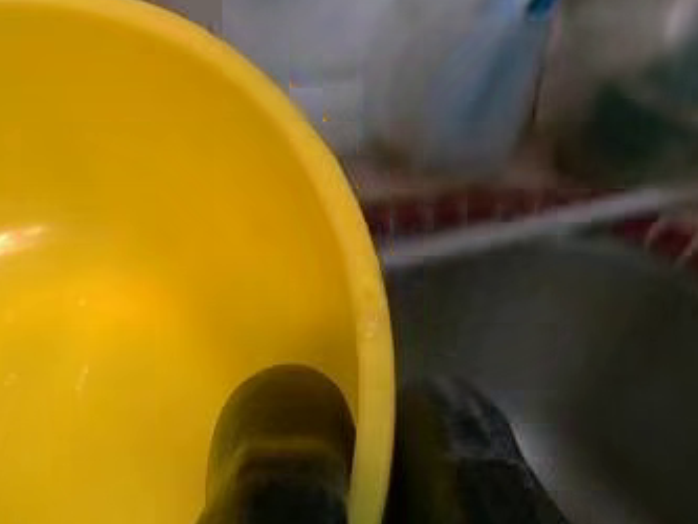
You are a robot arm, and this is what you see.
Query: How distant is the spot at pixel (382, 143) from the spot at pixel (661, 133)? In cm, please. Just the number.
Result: 12.5
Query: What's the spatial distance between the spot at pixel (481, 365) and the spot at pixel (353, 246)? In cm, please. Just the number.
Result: 34.3
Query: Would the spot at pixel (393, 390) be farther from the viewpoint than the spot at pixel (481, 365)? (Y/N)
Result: N
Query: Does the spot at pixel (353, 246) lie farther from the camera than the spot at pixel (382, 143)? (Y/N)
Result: N
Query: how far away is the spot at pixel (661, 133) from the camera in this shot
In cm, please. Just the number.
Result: 39.2
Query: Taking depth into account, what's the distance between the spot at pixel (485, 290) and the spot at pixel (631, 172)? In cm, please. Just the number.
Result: 8.7
